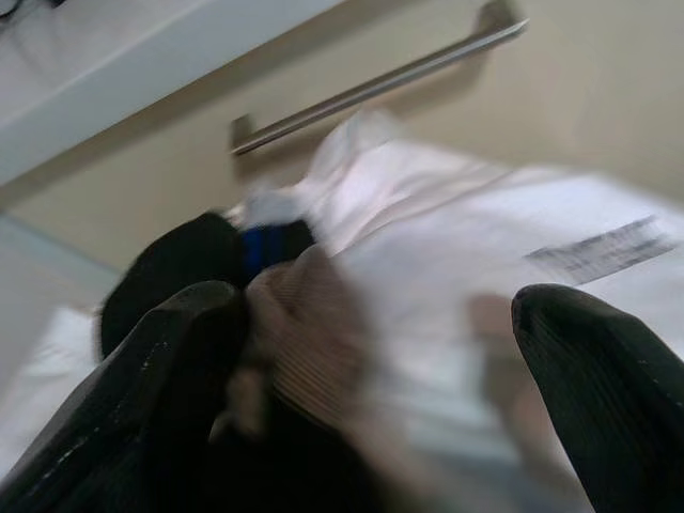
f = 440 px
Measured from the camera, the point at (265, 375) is 3.6 inches away.
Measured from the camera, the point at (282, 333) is 3.7 inches away.
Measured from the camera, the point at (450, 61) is 10.1 inches away.
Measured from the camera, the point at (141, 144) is 12.6 inches away.
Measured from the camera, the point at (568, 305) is 3.2 inches away.
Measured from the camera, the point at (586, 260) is 5.5 inches away.
